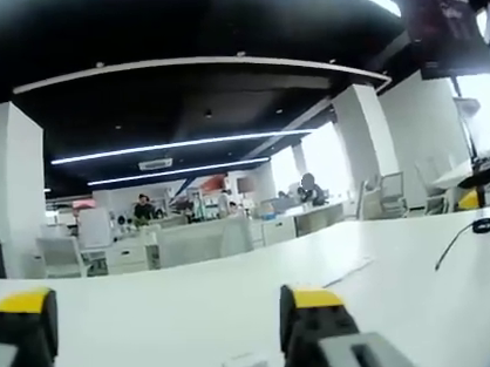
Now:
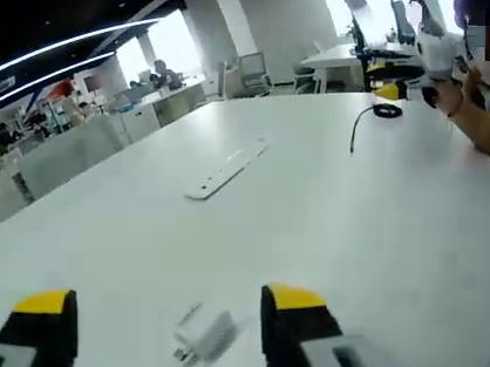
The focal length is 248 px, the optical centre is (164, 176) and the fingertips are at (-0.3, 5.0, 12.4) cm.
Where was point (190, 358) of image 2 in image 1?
out of view
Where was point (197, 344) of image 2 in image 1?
out of view
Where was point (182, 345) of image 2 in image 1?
out of view
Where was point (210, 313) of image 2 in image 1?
[252, 359]
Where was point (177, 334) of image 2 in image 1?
[222, 365]
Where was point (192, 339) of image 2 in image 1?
out of view
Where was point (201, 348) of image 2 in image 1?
out of view
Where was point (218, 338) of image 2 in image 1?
out of view
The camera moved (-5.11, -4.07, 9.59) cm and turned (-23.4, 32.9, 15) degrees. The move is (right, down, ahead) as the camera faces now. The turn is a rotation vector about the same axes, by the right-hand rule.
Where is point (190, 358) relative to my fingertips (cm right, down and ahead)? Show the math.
Same point in image 1: out of view, so can't triangulate
Estimated depth ≈ 18.9 cm
Right of the camera ≈ 2.5 cm
Down from the camera ≈ 17.4 cm
Offset = (right, down, depth) - fingertips = (2.5, 17.4, 18.9) - (-0.3, 5.0, 12.4) = (2.8, 12.4, 6.5) cm
Between the fingers? no
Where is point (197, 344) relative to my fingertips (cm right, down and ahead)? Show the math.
Same point in image 1: out of view, so can't triangulate
Estimated depth ≈ 17.5 cm
Right of the camera ≈ 2.8 cm
Down from the camera ≈ 14.4 cm
Offset = (right, down, depth) - fingertips = (2.8, 14.4, 17.5) - (-0.3, 5.0, 12.4) = (3.1, 9.4, 5.1) cm
Between the fingers? no
